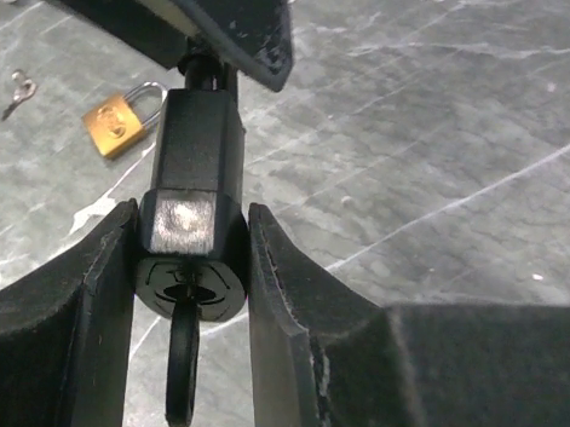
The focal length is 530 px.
**If every pixel's y is replaced by the image height minus y, which side of the key at (24, 92) does the brass padlock land on, right or left?**
right

**If a person has spotted the key at (24, 92), is looking leftward in the picture the right advice for finding the brass padlock?**
no

